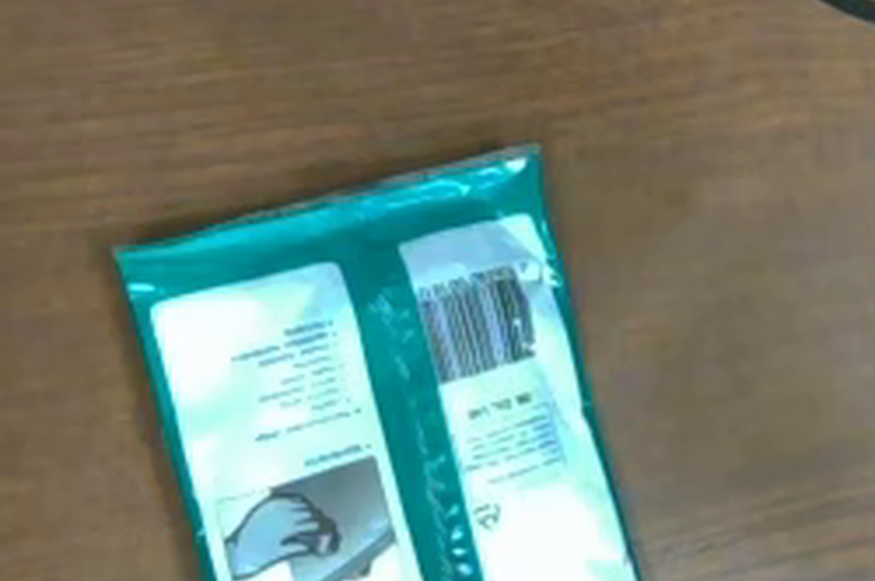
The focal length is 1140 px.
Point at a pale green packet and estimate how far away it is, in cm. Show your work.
Position in the image: (358, 334)
Endpoints: (204, 564), (602, 465)
Size in the image = √((602 − 204)² + (564 − 465)²) = 410 px
Actual size ≈ 13.1 cm
Distance from the camera = focal length × actual size / size in the image = 1140 × 13.1 / 410 = 36.4 cm
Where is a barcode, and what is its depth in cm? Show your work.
Position in the image: (474, 306)
Endpoints: (427, 336), (529, 311)
Size in the image = √((529 − 427)² + (336 − 311)²) = 105 px
Actual size ≈ 3.5 cm
Distance from the camera = focal length × actual size / size in the image = 1140 × 3.5 / 105 = 38.0 cm
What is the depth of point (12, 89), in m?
0.364
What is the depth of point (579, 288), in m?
0.393
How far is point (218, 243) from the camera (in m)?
0.362
